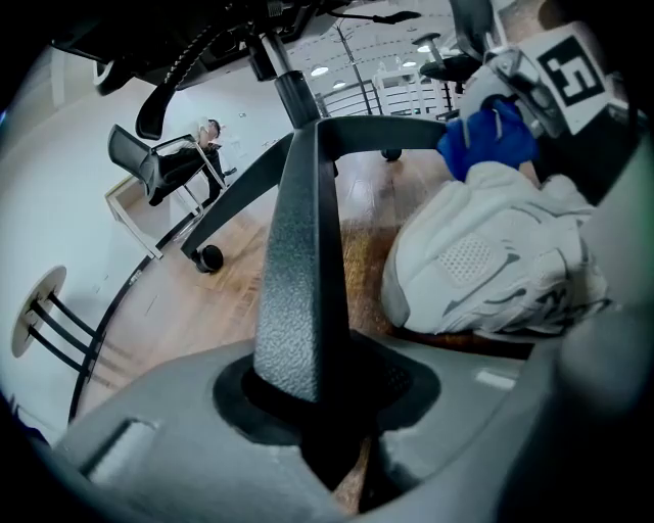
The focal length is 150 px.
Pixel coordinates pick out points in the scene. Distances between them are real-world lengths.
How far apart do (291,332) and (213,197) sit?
152.9 centimetres

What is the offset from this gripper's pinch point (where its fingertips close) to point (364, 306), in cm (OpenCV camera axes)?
(3.0, -0.4, 4.5)

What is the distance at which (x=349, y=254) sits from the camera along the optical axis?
0.21 metres

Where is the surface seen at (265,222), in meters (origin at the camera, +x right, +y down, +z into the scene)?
(-0.177, -0.106, 0.418)

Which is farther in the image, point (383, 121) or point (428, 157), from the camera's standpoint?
point (428, 157)

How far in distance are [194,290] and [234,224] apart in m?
0.31

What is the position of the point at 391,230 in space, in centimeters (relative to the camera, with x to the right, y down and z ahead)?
(9.6, -4.3, 21.9)

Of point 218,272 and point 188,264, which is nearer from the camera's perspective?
point 218,272

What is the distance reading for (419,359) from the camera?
0.198 ft

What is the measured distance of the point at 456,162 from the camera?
135 millimetres

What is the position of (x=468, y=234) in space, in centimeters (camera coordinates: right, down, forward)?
(5.5, -1.0, 4.8)

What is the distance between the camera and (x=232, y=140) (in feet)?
7.08

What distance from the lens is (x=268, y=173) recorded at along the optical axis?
20.7 centimetres

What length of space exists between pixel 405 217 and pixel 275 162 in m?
0.21

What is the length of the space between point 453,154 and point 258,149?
3.61 metres

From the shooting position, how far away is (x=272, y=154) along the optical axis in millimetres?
192

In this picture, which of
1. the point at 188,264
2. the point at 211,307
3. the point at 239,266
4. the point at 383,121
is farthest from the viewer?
the point at 188,264

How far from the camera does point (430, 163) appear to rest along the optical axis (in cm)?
34.4

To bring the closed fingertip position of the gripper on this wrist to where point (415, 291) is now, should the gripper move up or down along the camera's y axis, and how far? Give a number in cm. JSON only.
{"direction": "up", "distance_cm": 4.0}

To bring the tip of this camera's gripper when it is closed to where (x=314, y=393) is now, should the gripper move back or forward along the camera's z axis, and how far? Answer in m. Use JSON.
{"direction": "back", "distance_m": 0.057}

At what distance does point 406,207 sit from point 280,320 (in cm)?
26.3

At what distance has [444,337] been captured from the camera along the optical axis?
106 millimetres

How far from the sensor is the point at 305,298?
0.07 meters

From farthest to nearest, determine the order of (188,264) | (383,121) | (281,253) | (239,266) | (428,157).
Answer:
(188,264) → (428,157) → (239,266) → (383,121) → (281,253)

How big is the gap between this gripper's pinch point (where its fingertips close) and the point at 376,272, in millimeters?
94

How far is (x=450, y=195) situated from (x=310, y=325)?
83 millimetres
